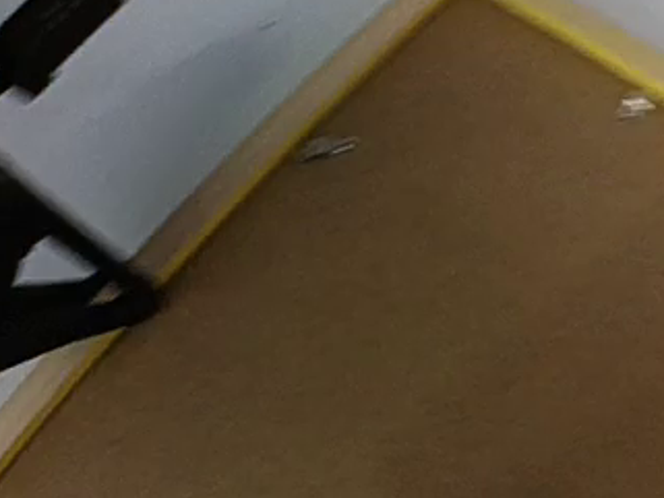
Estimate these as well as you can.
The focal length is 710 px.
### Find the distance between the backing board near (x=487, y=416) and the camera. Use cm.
23.3 centimetres.

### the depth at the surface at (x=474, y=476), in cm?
22.7 centimetres.

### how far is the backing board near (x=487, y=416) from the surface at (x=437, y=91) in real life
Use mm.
134 millimetres.

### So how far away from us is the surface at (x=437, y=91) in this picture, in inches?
11.3 inches.

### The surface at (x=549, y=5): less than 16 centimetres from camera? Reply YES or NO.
NO.

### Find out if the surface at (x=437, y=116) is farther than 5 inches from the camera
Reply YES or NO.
YES.

